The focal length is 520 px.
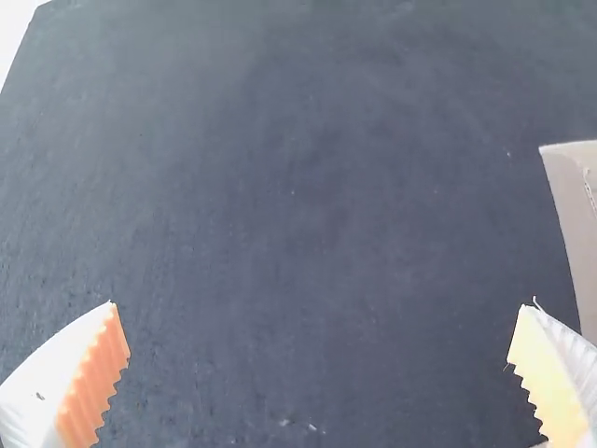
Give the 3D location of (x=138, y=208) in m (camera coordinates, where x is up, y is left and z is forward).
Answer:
(0.019, 0.139, 0.369)

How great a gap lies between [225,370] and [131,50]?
1.185 feet

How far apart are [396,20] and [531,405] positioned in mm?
385

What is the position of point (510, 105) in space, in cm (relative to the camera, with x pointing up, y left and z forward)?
(11.1, -16.4, 40.8)

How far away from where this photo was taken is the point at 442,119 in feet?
1.313

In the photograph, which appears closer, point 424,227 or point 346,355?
point 346,355

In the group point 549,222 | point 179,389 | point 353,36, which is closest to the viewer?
point 179,389

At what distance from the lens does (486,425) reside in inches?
10.67

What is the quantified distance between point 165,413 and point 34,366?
8.07 inches

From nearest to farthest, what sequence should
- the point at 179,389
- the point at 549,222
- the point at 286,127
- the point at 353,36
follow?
the point at 179,389 → the point at 549,222 → the point at 286,127 → the point at 353,36

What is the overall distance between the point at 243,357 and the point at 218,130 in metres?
0.193

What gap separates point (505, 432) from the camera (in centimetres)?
26.7

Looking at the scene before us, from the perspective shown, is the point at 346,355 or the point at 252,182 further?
the point at 252,182

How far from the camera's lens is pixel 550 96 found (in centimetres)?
41.3

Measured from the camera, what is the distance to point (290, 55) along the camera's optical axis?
453 mm

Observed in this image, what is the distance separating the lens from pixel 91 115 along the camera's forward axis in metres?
0.432

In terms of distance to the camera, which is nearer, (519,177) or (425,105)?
(519,177)

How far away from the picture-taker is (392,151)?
1.258 feet

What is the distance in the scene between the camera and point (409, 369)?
29.4cm

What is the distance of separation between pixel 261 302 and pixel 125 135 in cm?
20.5

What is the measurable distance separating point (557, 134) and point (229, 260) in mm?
285

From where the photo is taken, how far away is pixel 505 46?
1.489ft

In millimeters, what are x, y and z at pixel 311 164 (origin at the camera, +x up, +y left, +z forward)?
(51, 8, 381)
